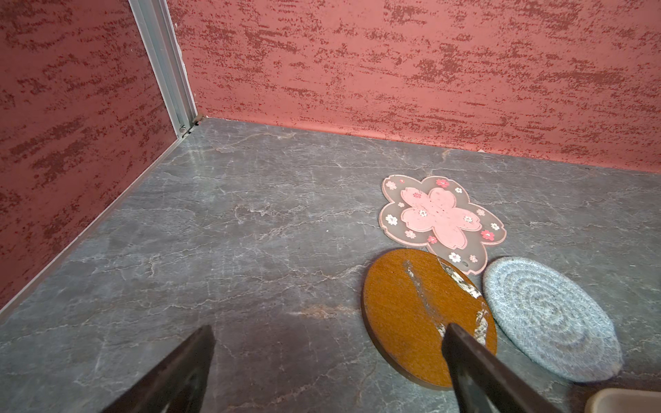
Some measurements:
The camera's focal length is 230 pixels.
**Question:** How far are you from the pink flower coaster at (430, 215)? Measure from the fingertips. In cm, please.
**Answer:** ~23.3 cm

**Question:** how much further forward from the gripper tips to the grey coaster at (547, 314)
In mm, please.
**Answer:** ~85 mm

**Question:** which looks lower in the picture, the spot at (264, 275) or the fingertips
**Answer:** the fingertips

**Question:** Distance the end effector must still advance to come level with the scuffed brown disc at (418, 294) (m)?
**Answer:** ~0.088 m

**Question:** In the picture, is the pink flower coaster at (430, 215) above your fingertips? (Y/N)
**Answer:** Y

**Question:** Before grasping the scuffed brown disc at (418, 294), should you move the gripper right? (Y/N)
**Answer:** Y

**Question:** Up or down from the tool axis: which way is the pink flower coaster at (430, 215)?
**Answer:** down

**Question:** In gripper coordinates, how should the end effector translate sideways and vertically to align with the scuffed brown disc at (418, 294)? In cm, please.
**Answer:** 8.1 cm to the right, then 7.2 cm down

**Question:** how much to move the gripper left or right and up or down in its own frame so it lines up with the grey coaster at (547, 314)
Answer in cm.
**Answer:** 20.2 cm to the right, then 9.2 cm down

